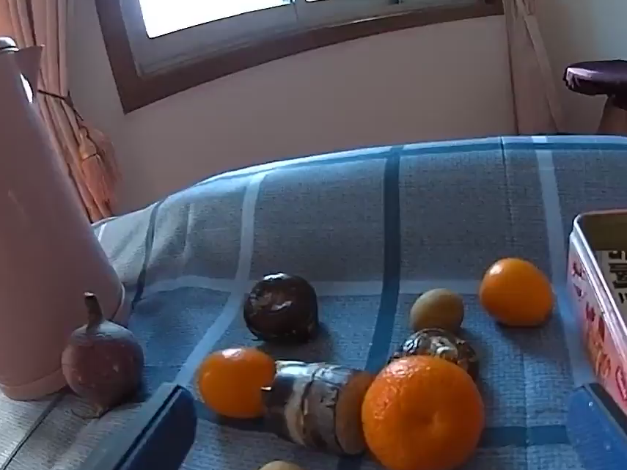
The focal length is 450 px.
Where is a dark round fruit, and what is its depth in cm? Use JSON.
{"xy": [280, 309], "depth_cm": 24.6}
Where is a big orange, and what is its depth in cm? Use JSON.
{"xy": [422, 415], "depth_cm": 15.4}
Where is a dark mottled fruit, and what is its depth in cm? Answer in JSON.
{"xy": [100, 355], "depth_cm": 20.8}
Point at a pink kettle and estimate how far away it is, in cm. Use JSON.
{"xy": [7, 245], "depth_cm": 21.0}
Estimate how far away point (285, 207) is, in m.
0.31
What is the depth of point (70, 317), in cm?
24.8
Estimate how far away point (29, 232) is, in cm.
22.4
